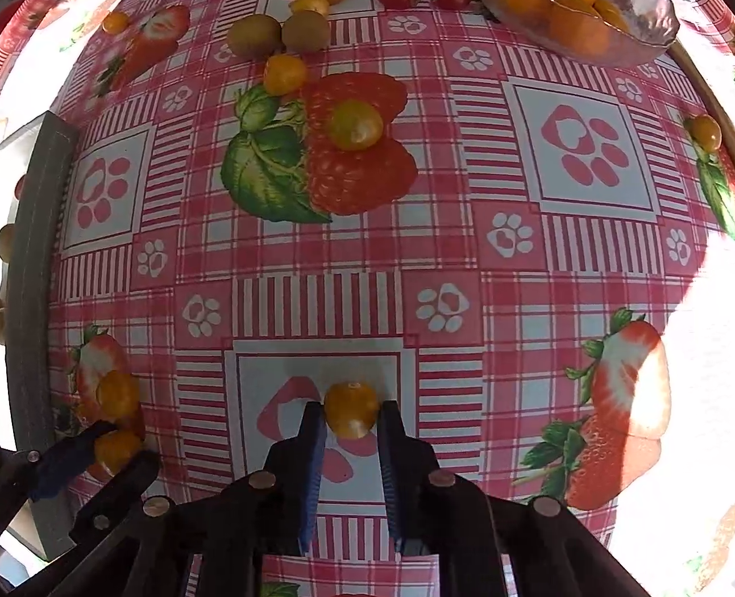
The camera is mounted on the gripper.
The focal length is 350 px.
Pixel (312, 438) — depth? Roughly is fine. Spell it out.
Ten centimetres.
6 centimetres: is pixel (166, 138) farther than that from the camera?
Yes.
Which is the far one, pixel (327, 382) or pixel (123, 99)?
Pixel (123, 99).
